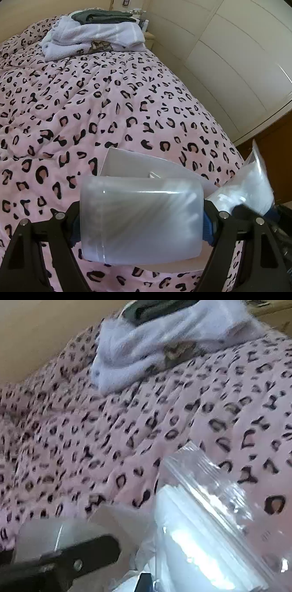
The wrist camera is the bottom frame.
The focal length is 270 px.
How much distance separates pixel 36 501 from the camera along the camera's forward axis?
23.07 inches

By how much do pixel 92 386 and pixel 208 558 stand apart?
849 mm

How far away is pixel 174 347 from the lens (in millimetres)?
739

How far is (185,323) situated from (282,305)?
0.842 meters

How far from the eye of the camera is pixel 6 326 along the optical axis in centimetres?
129.2

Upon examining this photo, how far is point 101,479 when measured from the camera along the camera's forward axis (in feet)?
1.813

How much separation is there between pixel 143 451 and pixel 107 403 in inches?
11.78

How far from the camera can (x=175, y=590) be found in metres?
0.100

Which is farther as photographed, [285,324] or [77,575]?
[285,324]

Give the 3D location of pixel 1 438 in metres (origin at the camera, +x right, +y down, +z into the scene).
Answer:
(-0.536, -0.057, 0.891)

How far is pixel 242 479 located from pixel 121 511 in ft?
0.732

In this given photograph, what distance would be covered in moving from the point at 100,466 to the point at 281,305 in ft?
4.135

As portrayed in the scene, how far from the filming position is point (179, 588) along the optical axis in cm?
9.9

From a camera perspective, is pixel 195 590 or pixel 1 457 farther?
pixel 1 457

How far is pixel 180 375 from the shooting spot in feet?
2.327

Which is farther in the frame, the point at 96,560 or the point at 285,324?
the point at 285,324

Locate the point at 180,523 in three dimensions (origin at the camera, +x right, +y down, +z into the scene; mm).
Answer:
(14, 32, 107)

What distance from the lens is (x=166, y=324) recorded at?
0.702 metres

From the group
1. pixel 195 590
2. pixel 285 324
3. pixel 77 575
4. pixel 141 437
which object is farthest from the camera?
pixel 285 324

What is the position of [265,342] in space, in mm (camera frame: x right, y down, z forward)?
(319, -314, 669)

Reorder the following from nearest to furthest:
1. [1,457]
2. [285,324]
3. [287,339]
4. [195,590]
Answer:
1. [195,590]
2. [287,339]
3. [1,457]
4. [285,324]

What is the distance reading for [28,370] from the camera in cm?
145.2

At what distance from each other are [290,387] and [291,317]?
1.025 m
